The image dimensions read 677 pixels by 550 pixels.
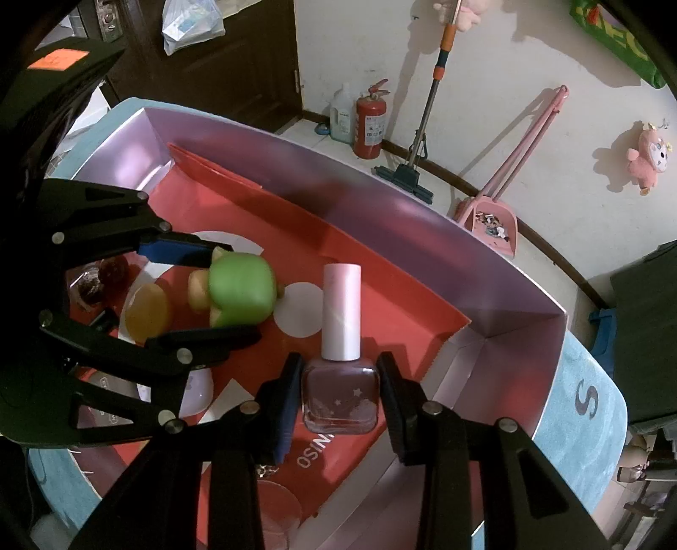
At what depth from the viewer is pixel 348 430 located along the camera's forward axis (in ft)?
0.339

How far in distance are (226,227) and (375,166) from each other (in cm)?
110.1

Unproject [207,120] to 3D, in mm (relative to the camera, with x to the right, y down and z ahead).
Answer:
(-77, -101, 112)

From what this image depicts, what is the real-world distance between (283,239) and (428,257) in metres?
0.089

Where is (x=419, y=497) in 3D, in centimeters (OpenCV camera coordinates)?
(3.9, 10.0, 9.3)

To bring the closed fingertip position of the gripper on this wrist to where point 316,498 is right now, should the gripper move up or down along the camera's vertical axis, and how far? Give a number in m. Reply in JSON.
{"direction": "down", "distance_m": 0.077}

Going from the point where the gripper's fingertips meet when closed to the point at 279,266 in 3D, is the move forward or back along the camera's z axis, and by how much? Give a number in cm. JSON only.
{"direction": "forward", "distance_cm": 2.3}

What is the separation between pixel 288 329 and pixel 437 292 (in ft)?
0.272

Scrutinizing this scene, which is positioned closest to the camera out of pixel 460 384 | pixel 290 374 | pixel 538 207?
pixel 290 374

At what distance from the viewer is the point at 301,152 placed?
0.101 meters

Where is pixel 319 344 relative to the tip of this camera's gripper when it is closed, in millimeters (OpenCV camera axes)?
(-12, -9, 9)

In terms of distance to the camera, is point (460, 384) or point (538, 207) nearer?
point (460, 384)

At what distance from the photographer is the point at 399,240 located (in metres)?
0.114

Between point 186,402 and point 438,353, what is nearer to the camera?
point 186,402

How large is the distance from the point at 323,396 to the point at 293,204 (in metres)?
0.098

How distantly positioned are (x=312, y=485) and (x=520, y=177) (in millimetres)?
1160

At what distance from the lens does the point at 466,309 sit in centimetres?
12.4

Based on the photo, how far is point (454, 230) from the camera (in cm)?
8.9

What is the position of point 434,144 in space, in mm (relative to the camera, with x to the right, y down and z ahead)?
(415, -649, 943)

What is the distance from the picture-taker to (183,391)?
0.275 feet

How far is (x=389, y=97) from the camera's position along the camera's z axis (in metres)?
0.851

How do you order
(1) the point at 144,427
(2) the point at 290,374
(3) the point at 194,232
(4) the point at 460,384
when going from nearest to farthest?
(1) the point at 144,427
(2) the point at 290,374
(4) the point at 460,384
(3) the point at 194,232

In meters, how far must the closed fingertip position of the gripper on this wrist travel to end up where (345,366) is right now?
0.023

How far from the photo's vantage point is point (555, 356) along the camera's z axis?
0.073 meters

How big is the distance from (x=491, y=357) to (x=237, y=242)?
167mm

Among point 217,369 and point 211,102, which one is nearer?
point 217,369

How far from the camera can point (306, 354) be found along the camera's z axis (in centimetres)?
13.7
